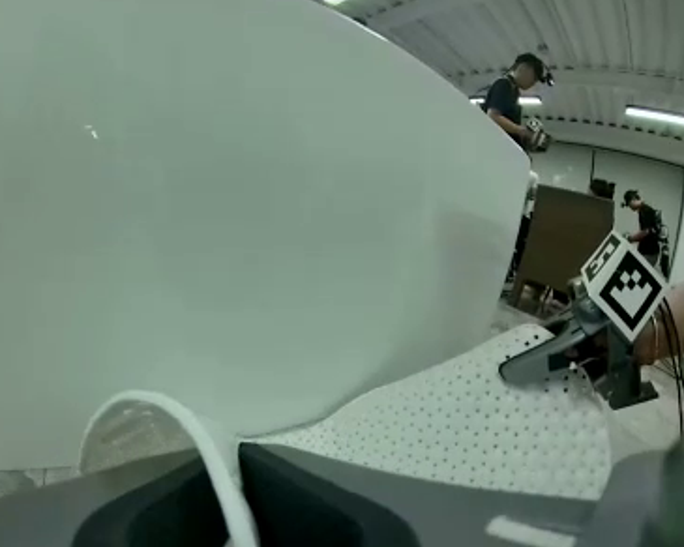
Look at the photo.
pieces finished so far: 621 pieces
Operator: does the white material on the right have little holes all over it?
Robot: yes, it's dotted with small holes.
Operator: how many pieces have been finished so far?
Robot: 621 pieces have been finished so far.
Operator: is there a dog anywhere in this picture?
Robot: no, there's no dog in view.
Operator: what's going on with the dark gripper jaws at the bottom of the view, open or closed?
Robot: they look open, with a white curved edge running between them.
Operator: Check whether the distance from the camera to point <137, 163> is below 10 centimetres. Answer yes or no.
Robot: No
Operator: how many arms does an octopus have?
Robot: an octopus has eight arms.
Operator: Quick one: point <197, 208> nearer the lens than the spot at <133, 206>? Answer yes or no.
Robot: No
